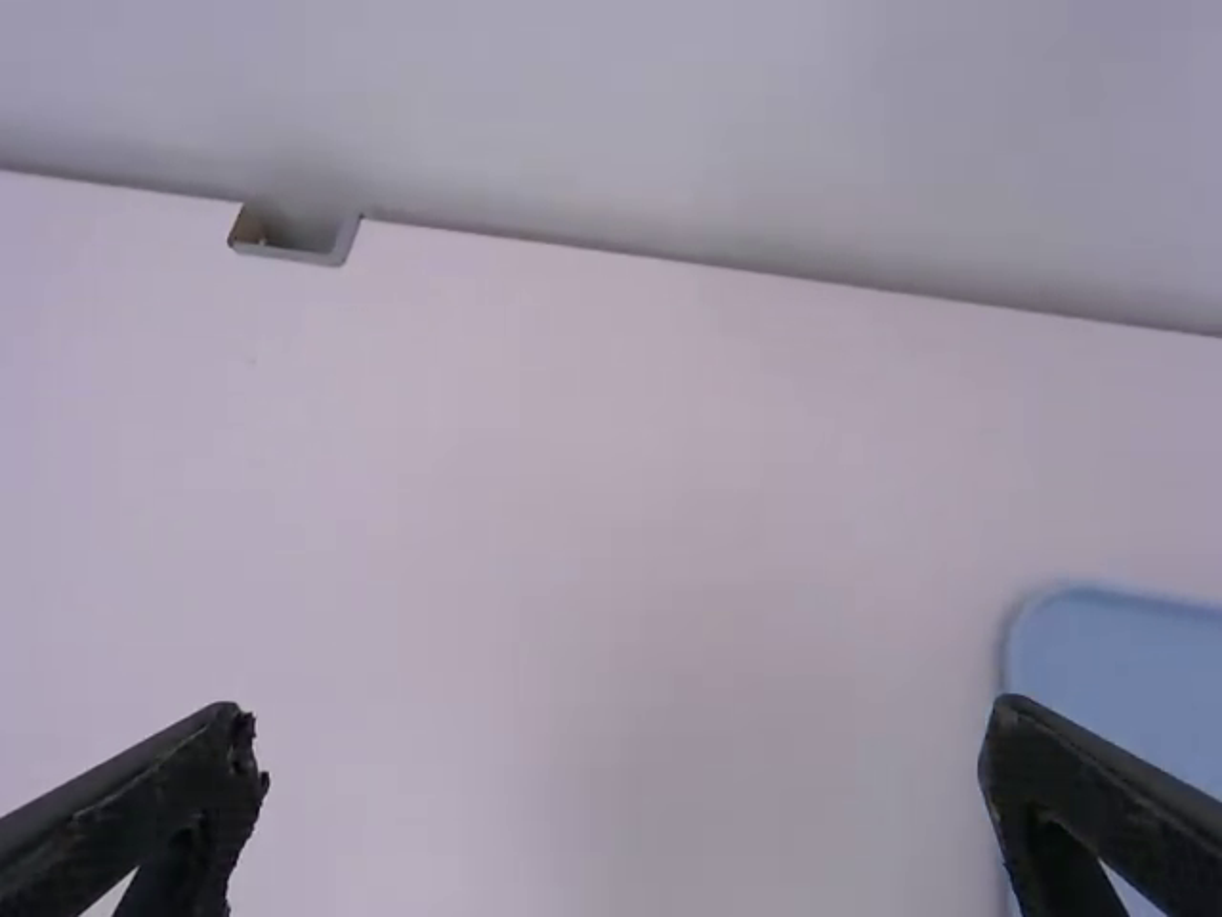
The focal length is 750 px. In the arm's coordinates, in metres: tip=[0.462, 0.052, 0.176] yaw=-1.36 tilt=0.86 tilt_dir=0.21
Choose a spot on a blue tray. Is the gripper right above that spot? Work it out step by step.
Blue tray: at (1127, 663)
Where the gripper would land: (619, 777)
Gap right in the image ≈ 0.206 m
Gap up in the image ≈ 0.041 m
Image right, in the arm's axes = (cos(yaw), sin(yaw)) = (cos(-1.36), sin(-1.36)) = (0.209, -0.978)
Image up, in the arm's axes = (-sin(yaw), cos(yaw)) = (0.978, 0.209)
Move = gap right × image right + gap up × image up = 0.206 × (0.209, -0.978) + 0.041 × (0.978, 0.209) = (0.083, -0.193) m
New position = tip + move = (0.462, 0.052) + (0.083, -0.193) = (0.545, -0.141) m
Length of the move = √(0.083² + (-0.193)²) = 0.210 m
Lined up (within 0.02 m)? 0.210 ≥ 0.02, so no
